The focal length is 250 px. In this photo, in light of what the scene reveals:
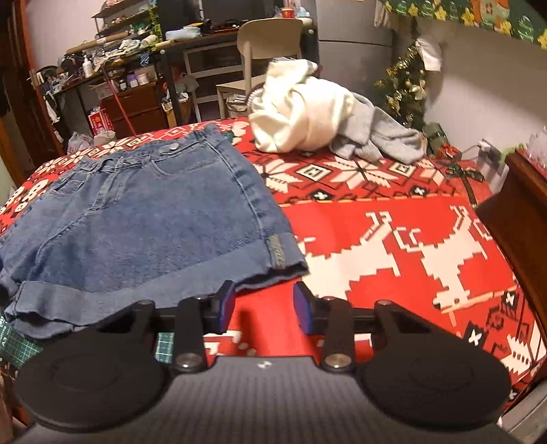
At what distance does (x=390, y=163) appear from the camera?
1.040 ft

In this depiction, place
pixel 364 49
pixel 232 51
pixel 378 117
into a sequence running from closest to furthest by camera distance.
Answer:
1. pixel 378 117
2. pixel 364 49
3. pixel 232 51

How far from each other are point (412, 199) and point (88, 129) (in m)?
2.731

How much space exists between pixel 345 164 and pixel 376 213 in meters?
0.103

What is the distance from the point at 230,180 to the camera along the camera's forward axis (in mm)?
297

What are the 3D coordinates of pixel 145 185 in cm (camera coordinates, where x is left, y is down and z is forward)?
(16.0, -5.5, 31.4)

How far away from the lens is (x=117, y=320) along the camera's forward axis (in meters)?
0.073

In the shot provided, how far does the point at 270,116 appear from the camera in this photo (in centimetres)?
33.3

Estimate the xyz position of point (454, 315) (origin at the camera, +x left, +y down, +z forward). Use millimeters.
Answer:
(-152, 71, 151)

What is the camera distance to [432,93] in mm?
1025

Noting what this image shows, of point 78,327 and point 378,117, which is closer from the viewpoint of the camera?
point 78,327

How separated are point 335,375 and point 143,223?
0.255 metres

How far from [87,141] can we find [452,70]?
2.655 m

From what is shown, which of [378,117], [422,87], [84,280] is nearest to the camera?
[84,280]

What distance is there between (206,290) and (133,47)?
6.253 feet

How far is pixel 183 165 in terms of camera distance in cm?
34.0

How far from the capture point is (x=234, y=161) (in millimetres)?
326

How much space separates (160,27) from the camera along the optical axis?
117.8 cm

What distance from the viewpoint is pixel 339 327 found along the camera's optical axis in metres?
0.073

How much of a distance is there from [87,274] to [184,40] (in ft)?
5.130

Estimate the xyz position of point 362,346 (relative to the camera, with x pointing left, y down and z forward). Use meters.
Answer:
(-0.067, 0.082, 0.150)

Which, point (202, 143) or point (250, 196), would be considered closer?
point (250, 196)

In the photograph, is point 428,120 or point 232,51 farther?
point 232,51
